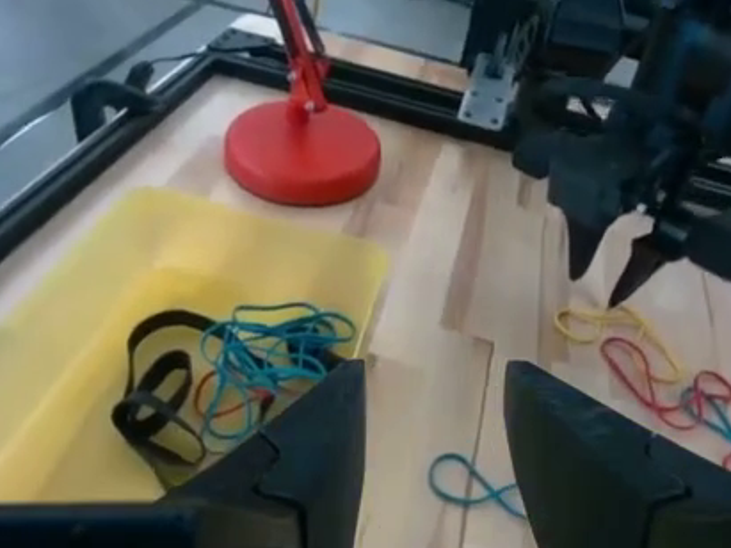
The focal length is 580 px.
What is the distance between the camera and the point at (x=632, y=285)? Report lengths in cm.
41.2cm
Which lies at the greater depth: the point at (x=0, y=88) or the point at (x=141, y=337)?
the point at (x=0, y=88)
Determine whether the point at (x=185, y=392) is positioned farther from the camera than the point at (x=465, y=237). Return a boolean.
false
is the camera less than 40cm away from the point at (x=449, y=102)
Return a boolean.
false
